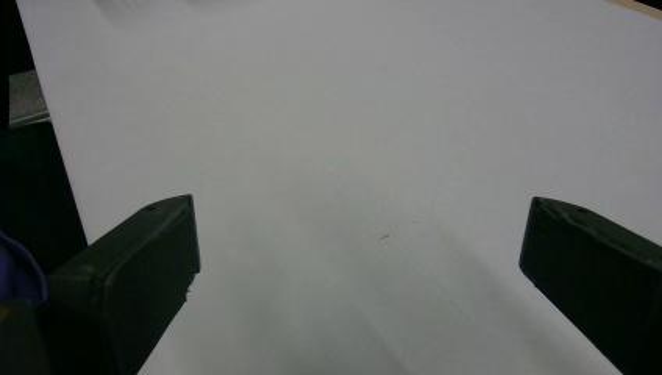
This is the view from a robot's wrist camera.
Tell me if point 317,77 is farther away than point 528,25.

nope

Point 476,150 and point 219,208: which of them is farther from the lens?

point 476,150

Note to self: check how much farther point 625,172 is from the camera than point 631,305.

13.7 cm

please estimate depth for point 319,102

23.6 cm

